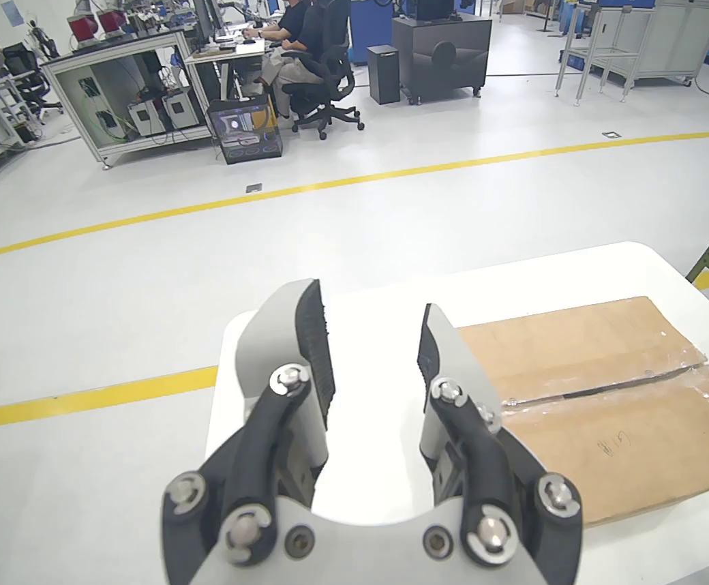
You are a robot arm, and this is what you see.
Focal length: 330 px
> How much distance separates the camera from the surface at (136, 43)?
5.8 ft
> Could you estimate how far the surface at (106, 356) is from the camera?
3.5 ft
> Which one is more in the foreground, the surface at (176, 108) or the surface at (78, 245)?
the surface at (78, 245)
> How far is the surface at (73, 336) located from the surface at (123, 300)?
0.7 ft
